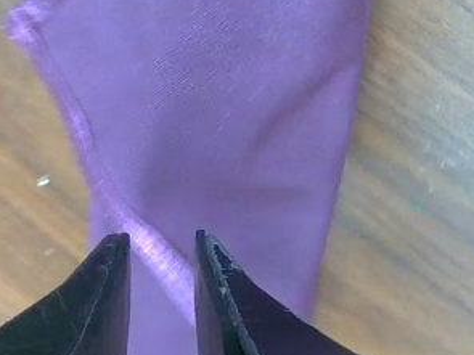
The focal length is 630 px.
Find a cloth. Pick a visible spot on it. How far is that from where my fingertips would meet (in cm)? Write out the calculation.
Where the fingertips would meet: at (159, 247), depth ≈ 14.9 cm
Cloth: at (190, 23), depth ≈ 15.2 cm
Forward = object depth − fingertip depth = 15.2 − 14.9 = 0.3 cm
Right of the fingertips ≈ 0.7 cm
Down from the fingertips ≈ -5.3 cm
Straight-line distance = √(forward² + right² + down²) = √(0.3² + 0.7² + (-5.3)²) = 5.4 cm
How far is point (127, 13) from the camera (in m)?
0.156
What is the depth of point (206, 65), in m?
0.155
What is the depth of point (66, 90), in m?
0.176
